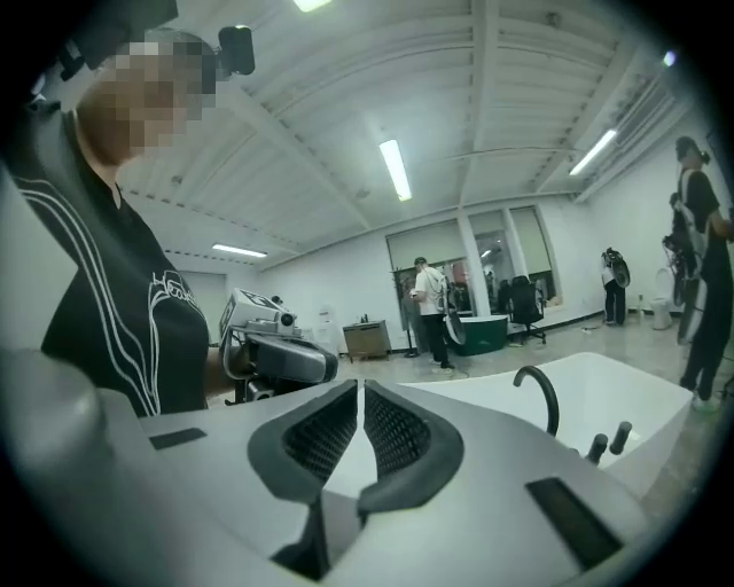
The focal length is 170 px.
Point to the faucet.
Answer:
(553, 404)

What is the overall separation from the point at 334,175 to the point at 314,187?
12.92 inches

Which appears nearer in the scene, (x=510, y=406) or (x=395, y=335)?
(x=510, y=406)

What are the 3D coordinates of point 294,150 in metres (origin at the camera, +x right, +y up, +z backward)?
(-0.682, 1.378, -1.288)

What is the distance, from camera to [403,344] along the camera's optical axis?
3.376 meters

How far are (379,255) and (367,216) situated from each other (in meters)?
0.836

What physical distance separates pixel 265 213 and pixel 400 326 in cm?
316.9

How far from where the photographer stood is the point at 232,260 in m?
3.784

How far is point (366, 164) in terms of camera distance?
1.839m

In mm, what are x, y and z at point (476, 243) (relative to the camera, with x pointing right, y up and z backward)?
(2189, 1031, -3014)

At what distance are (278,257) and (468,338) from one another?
4598 millimetres

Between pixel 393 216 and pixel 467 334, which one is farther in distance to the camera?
pixel 393 216

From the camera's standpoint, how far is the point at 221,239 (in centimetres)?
265.7

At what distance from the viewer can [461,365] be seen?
221.5 cm

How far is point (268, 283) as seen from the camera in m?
4.416

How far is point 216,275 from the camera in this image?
357.9 cm

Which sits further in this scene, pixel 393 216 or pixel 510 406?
pixel 393 216

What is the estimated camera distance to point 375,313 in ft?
11.658
